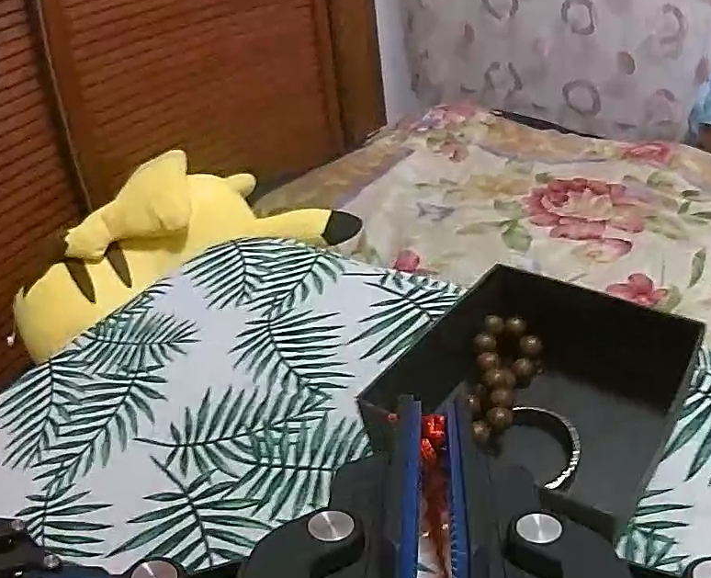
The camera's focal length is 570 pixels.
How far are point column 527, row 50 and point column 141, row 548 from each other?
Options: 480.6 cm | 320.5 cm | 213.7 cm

213.7 cm

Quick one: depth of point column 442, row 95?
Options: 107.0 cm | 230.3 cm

230.3 cm

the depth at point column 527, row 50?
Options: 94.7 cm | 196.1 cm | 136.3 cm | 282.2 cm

196.1 cm

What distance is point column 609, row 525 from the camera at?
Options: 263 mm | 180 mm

180 mm

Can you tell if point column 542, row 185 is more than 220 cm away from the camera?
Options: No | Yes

No

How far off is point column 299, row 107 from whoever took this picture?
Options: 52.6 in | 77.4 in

52.6 in

